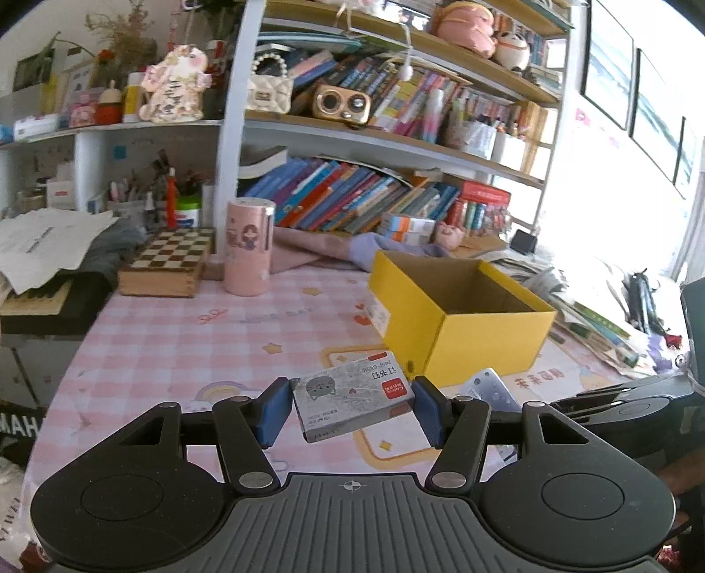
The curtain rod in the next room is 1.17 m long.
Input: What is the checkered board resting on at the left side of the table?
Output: It is on top of a wooden box on the table.
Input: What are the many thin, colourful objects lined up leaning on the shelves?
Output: Books
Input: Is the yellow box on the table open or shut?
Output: Open
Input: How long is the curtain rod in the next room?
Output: The curtain rod in the next room is 1.17 m long.
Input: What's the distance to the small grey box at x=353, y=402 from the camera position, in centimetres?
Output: About 13.4 cm.
